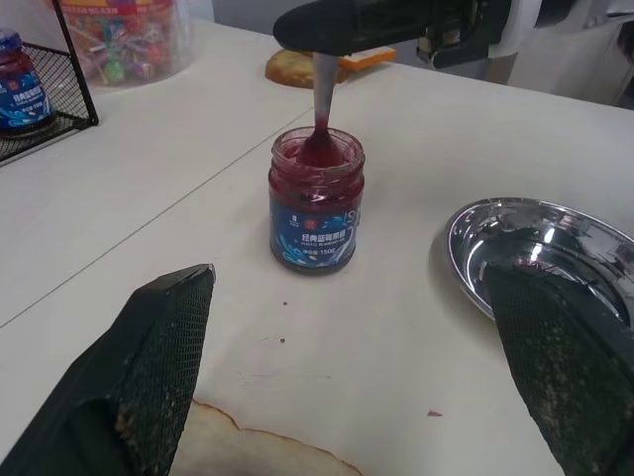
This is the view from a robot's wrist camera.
Seen from the camera, the surface at column 507, row 224 lies at a depth of 0.284 metres.
The real-world distance between the surface at column 507, row 224 and the surface at column 355, row 243 is approximately 0.115 metres.
Depth comparison of the surface at column 564, row 365 and the surface at column 279, row 37: the farther is the surface at column 279, row 37.
